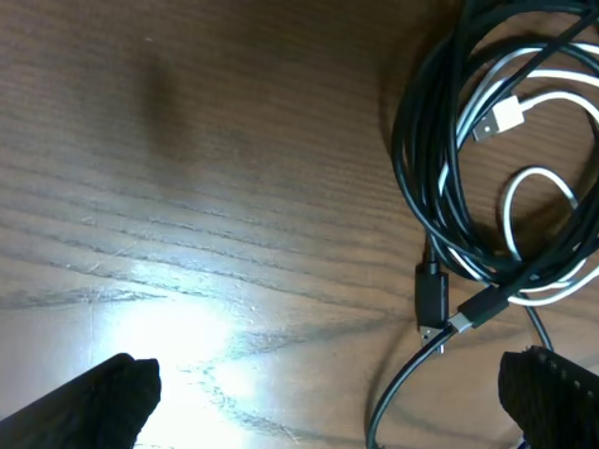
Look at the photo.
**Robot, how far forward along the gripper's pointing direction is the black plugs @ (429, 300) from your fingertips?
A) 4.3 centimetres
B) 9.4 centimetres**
B) 9.4 centimetres

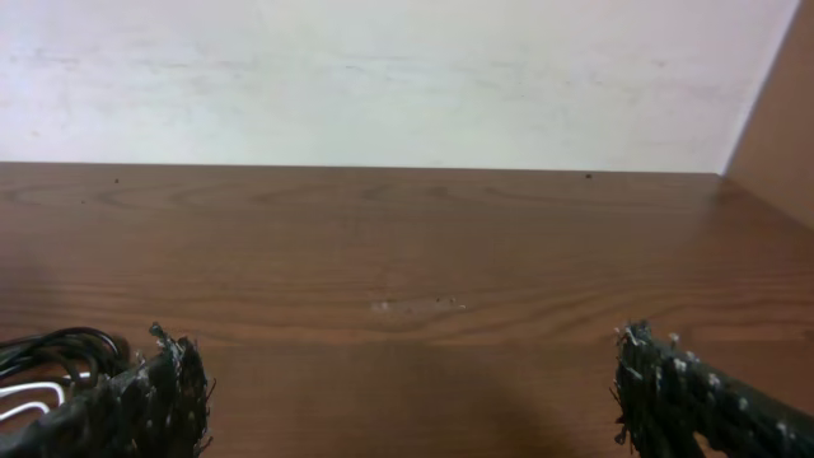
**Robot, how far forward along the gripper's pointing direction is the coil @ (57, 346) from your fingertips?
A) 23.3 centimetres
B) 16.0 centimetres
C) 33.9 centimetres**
B) 16.0 centimetres

